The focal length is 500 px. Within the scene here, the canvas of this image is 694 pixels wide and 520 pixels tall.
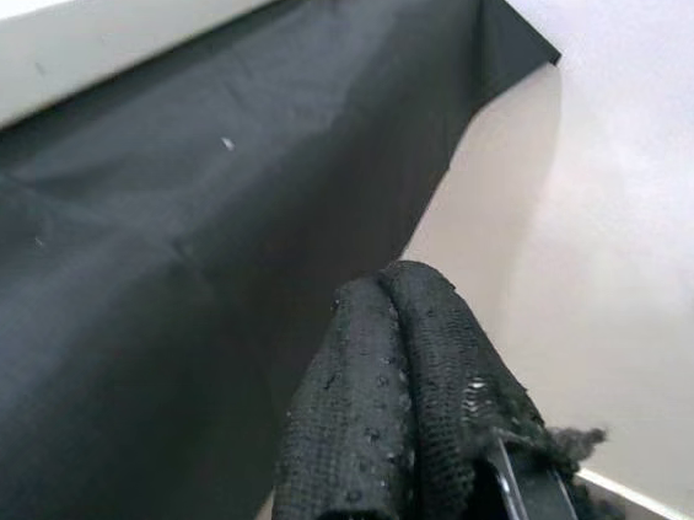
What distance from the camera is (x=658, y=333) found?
22.39 inches

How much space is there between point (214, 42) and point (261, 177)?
116mm

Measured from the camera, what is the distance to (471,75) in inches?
15.83

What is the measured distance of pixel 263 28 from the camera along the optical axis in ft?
0.929

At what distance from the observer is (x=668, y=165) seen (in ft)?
1.493

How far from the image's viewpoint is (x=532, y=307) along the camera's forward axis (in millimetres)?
623

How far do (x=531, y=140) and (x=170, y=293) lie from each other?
43.8 cm

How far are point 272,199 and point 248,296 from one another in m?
0.039

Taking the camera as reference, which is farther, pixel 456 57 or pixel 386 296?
pixel 456 57

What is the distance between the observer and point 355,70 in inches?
10.40

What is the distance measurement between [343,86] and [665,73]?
0.324 meters

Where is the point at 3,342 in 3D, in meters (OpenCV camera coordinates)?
(-0.083, 0.020, 0.121)

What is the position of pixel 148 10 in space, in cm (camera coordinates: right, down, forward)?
(-8.6, -10.8, 21.3)

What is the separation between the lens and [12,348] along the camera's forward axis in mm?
120

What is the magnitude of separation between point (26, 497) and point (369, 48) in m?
0.261

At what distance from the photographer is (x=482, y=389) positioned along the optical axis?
61mm

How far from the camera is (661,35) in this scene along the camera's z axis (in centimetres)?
39.8

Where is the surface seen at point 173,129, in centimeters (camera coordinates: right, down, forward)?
(-6.8, -5.2, 19.6)

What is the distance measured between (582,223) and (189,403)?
1.601 feet

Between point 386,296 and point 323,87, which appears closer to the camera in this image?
point 386,296

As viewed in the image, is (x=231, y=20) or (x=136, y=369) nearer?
(x=136, y=369)

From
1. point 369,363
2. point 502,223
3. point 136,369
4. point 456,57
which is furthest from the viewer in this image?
point 502,223

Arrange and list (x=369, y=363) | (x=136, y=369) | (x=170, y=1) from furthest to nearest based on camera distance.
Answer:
(x=170, y=1), (x=136, y=369), (x=369, y=363)
